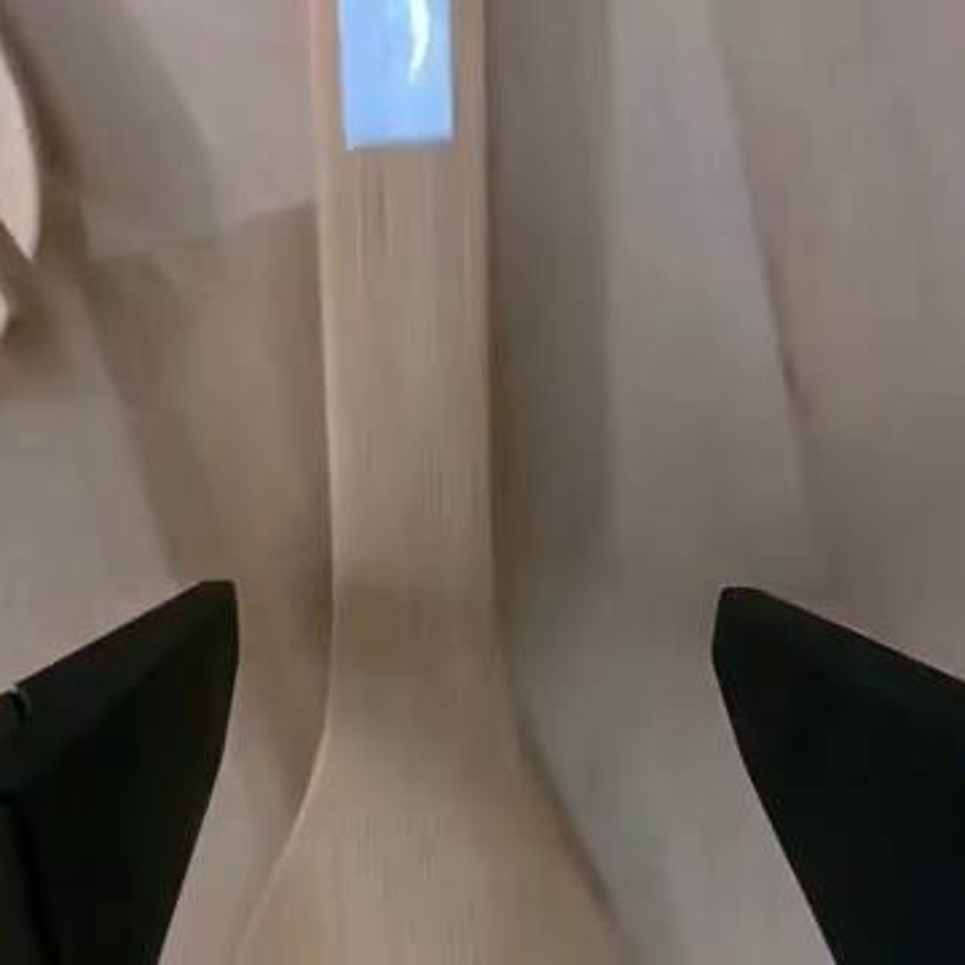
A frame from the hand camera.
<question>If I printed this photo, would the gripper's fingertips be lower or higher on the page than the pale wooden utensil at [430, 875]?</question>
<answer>higher</answer>
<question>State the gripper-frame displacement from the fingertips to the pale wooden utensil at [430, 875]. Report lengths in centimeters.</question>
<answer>left 1, down 4, back 0</answer>
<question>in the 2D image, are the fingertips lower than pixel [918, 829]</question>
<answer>no</answer>
